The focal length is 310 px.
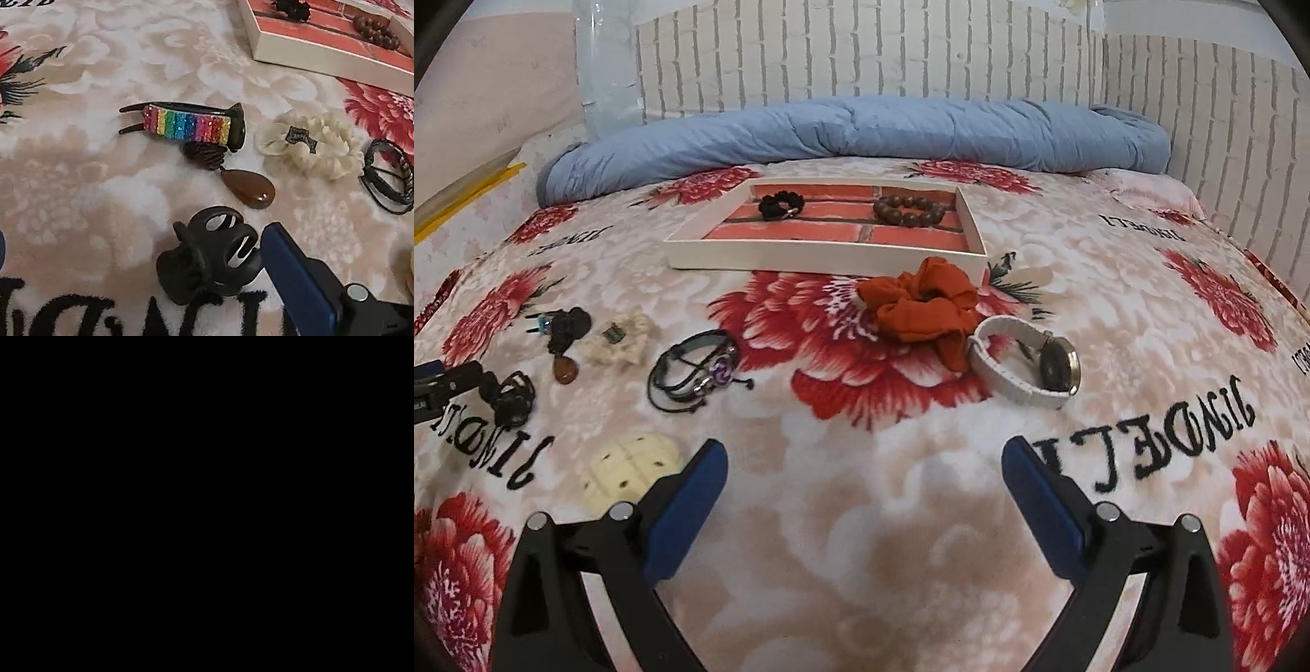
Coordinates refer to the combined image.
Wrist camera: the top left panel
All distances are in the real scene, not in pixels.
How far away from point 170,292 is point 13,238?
0.312 feet

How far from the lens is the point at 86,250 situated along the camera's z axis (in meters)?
0.162

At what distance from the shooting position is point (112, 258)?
16.3 cm

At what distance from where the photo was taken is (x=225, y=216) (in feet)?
0.573

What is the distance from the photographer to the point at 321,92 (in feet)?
0.986

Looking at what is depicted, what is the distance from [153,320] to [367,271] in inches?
5.60

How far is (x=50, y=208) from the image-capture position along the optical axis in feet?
0.563

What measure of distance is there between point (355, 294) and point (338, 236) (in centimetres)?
13.4

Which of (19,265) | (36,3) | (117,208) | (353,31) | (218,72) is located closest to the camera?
(19,265)

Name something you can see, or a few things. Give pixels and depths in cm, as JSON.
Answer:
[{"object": "brown teardrop pendant", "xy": [252, 190], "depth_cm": 20.3}, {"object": "cream scrunchie", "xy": [309, 144], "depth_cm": 23.1}, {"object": "rainbow hair clip", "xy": [189, 124], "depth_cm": 19.8}]

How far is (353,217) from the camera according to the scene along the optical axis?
211 millimetres

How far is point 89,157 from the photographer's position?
200 millimetres

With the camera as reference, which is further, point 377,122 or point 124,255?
point 377,122

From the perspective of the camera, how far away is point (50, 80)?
242 mm

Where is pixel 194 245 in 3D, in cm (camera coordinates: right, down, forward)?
(-0.5, 3.7, 14.9)

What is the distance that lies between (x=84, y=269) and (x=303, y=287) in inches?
4.70

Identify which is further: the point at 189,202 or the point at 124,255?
the point at 189,202

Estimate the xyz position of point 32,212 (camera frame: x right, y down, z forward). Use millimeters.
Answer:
(-103, 29, 167)
